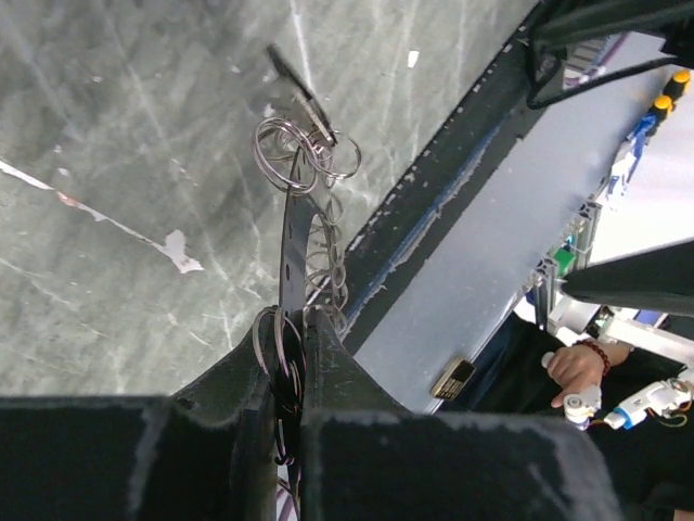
viewer distance to the spot at (39, 272)	18.1 cm
viewer distance to the spot at (517, 245)	64.2 cm
viewer distance to the spot at (405, 364)	56.1 cm
